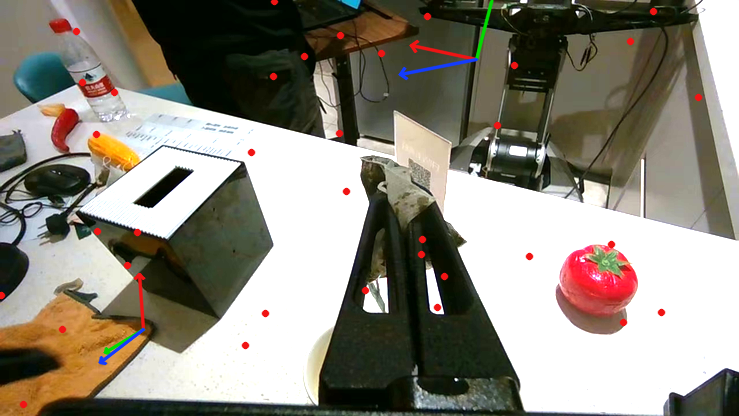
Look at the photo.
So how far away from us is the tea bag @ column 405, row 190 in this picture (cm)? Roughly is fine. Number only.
11
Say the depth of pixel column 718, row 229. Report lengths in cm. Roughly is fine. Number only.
63
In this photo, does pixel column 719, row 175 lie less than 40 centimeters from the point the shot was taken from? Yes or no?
No
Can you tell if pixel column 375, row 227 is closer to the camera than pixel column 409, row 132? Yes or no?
Yes
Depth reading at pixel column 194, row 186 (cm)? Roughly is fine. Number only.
42
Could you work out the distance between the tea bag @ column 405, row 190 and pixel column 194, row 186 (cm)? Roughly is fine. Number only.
38
